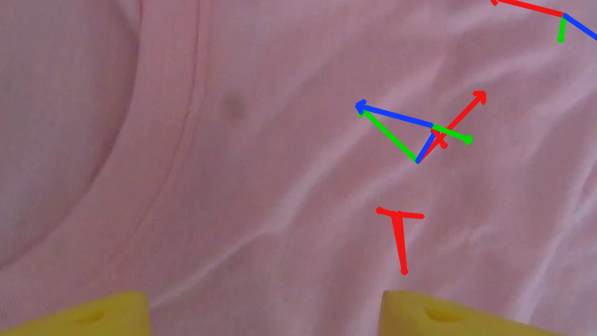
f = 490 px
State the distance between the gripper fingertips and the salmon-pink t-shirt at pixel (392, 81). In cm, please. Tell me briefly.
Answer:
It measures 8.2 cm.
